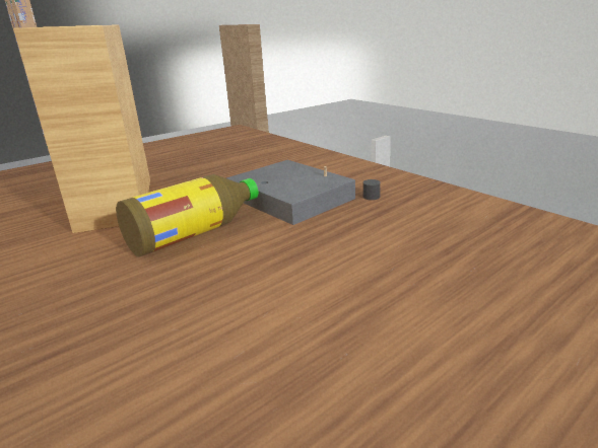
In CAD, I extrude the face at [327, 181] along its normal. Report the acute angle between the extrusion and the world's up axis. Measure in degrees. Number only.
0
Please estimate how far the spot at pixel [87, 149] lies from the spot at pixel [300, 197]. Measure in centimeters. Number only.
27.8
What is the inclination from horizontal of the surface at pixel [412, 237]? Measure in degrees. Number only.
0
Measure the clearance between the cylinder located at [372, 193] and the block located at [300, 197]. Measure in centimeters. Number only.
1.2
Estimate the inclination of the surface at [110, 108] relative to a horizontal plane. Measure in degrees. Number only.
90
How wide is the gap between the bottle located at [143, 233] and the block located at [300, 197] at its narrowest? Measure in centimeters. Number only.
0.6
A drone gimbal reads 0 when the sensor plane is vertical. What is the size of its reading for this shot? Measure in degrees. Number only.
25
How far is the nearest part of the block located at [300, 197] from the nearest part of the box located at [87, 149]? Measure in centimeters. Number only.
12.2
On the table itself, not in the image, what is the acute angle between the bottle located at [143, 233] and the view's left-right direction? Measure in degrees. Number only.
42
